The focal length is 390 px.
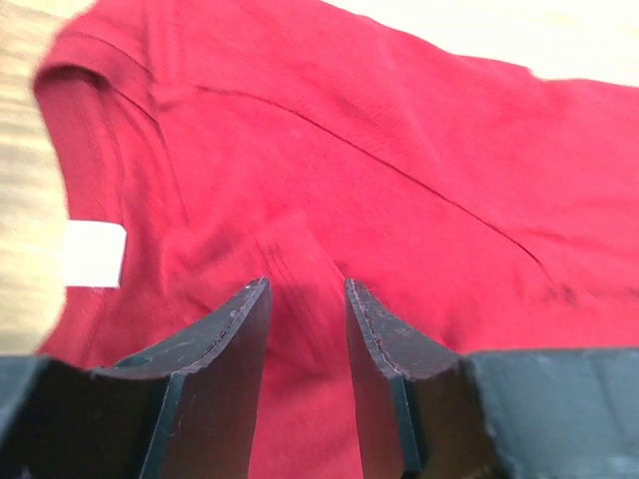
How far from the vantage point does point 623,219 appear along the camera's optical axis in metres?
0.217

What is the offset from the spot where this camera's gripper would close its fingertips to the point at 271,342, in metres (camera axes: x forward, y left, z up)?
(0.034, 0.018, -0.030)

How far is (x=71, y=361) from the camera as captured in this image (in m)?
0.166

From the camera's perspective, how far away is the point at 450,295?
20.1 centimetres

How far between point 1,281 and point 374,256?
172mm

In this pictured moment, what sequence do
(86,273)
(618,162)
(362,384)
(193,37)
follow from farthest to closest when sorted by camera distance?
(618,162), (193,37), (86,273), (362,384)

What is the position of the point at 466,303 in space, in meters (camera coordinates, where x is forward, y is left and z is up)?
(0.203, -0.075, -0.031)

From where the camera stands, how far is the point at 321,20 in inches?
7.95

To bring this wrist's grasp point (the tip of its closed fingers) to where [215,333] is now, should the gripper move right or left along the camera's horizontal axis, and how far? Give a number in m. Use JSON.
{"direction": "left", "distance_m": 0.019}

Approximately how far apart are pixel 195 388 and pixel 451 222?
0.550 ft

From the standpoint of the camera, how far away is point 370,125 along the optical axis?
0.657ft

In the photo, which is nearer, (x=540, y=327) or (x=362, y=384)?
(x=362, y=384)

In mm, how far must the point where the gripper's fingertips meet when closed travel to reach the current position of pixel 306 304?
39

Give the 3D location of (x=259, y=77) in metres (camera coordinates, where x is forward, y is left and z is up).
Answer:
(0.196, 0.032, 0.084)

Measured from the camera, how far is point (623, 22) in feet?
0.808

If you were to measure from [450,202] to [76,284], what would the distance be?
180 millimetres

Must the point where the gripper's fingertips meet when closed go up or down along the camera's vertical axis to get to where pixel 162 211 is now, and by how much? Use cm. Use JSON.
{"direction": "up", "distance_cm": 3.2}

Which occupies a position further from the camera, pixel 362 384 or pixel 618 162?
pixel 618 162

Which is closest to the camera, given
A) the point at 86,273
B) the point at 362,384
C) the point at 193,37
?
the point at 362,384

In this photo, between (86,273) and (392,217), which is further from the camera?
(392,217)

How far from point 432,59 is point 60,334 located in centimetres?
22.7

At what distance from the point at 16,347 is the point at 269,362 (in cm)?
11.2

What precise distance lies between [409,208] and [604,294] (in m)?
0.122

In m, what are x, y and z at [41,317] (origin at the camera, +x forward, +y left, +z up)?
(0.175, 0.127, -0.033)

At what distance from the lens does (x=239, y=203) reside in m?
0.190

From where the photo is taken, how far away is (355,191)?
198 millimetres

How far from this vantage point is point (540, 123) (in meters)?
0.214
